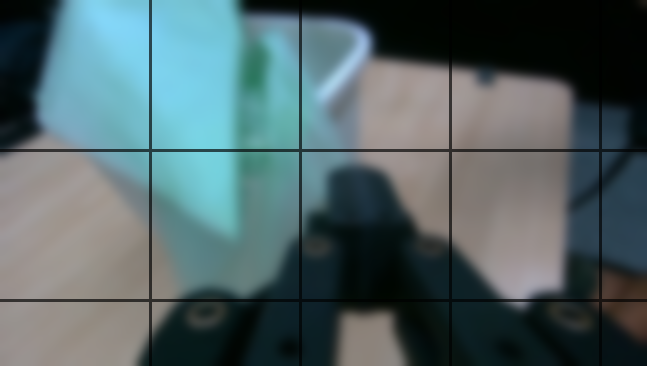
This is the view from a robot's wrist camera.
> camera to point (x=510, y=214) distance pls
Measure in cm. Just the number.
26.6
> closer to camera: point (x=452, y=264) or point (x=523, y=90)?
point (x=452, y=264)
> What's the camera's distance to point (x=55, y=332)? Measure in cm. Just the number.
23.5
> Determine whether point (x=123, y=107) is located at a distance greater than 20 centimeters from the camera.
no
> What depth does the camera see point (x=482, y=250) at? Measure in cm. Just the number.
24.5
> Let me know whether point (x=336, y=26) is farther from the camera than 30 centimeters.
no
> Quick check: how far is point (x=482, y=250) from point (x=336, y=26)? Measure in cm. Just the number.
18.8
